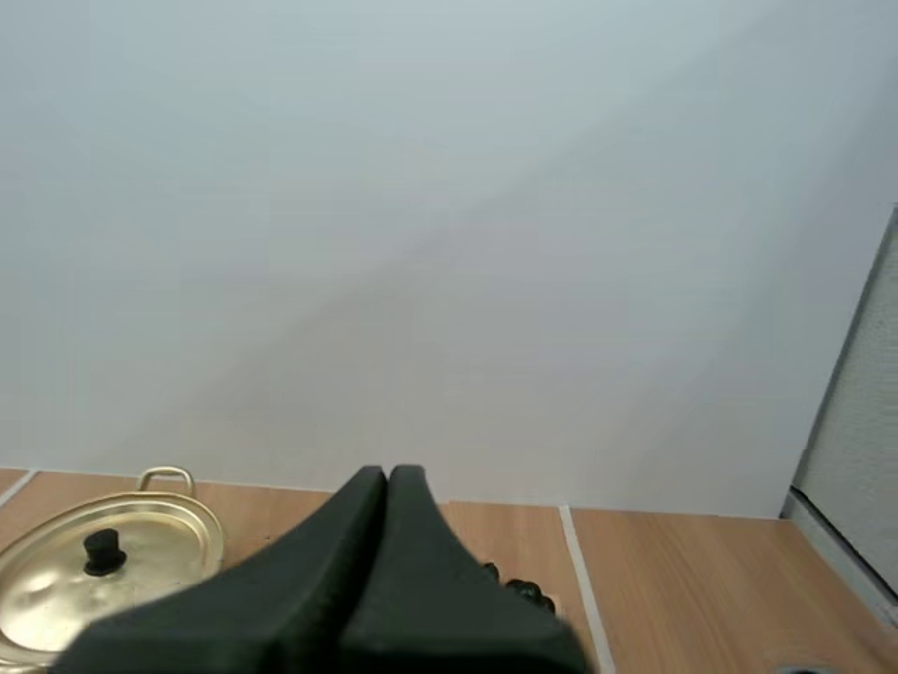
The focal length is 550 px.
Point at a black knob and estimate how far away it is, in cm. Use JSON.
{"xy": [103, 551], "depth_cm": 40.2}
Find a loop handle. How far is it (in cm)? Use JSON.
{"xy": [166, 478], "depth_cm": 62.4}
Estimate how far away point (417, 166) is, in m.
0.483
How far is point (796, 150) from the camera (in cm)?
47.8
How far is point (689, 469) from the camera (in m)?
0.611
